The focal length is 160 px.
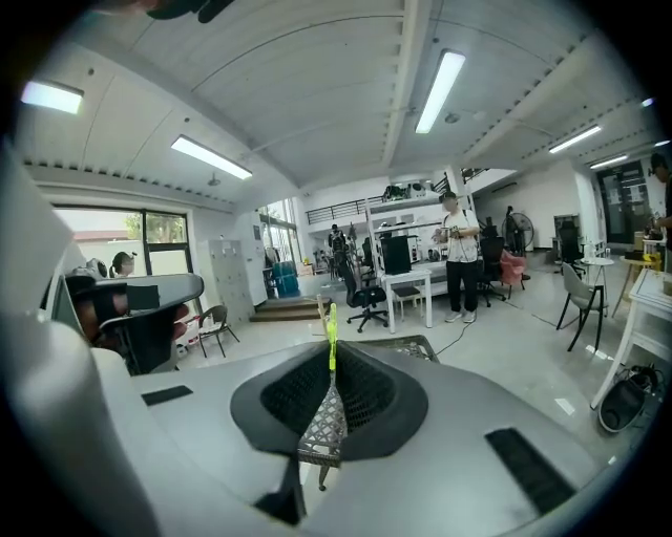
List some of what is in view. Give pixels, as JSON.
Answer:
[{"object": "stick", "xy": [332, 339]}]

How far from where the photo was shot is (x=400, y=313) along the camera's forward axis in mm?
2395

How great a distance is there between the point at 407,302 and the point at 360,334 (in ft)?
4.003

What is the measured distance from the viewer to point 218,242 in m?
2.632

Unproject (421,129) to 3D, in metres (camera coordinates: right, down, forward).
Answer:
(1.048, -1.682, 1.452)

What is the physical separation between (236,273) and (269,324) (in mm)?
1266

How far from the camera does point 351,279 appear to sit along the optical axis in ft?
7.710

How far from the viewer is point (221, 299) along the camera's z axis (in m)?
2.527

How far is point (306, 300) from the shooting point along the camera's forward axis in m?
3.406

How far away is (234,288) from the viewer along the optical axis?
2.871m

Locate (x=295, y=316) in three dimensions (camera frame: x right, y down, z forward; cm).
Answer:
(-78.4, 97.1, 289.1)

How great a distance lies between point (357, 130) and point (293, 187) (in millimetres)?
1703

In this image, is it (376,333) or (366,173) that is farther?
(366,173)

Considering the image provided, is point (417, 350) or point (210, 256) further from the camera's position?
point (210, 256)

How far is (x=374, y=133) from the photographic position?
1949mm

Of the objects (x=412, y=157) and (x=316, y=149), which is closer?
(x=316, y=149)

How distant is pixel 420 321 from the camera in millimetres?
2014

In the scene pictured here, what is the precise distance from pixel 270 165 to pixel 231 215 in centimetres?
215.8
